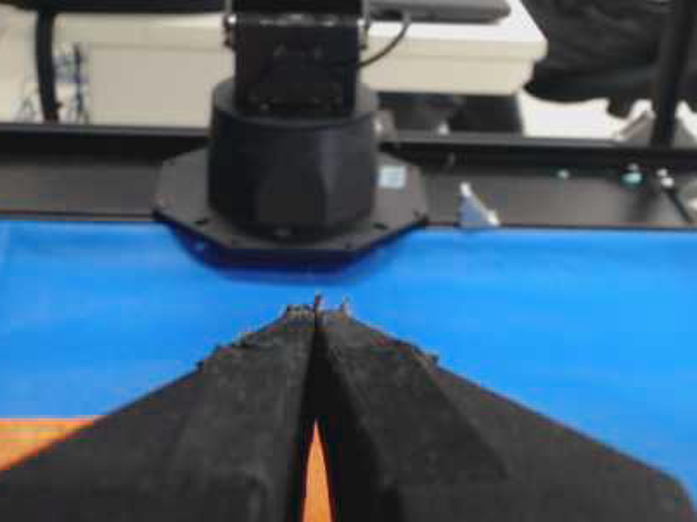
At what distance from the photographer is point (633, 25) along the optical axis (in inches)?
82.57

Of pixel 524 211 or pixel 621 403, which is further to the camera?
pixel 524 211

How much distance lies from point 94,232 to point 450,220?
267mm

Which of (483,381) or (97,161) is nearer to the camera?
(483,381)

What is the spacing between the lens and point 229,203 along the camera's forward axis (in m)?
0.798

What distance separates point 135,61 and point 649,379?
3.072ft

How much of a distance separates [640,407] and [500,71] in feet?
2.996

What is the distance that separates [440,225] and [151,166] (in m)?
0.246

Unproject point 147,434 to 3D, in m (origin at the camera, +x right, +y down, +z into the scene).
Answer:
(-0.017, 0.015, 0.091)

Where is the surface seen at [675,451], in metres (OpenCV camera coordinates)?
(0.177, 0.104, 0.609)

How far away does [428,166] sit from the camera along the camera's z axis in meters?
0.929

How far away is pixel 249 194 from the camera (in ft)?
2.558

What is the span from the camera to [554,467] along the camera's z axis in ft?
0.282

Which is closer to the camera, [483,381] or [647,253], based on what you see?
[483,381]

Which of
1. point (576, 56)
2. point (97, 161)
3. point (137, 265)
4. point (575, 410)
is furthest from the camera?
point (576, 56)

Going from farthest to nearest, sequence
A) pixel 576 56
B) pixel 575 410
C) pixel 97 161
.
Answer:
pixel 576 56 > pixel 97 161 > pixel 575 410

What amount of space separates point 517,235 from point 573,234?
0.042 m

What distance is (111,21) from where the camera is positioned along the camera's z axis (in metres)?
1.389

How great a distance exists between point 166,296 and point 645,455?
315 millimetres

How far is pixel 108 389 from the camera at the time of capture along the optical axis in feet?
2.049

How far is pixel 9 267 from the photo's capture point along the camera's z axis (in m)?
0.743

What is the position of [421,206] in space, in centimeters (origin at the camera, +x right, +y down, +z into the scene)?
(5.4, -4.1, 83.3)

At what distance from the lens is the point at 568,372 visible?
0.671 meters
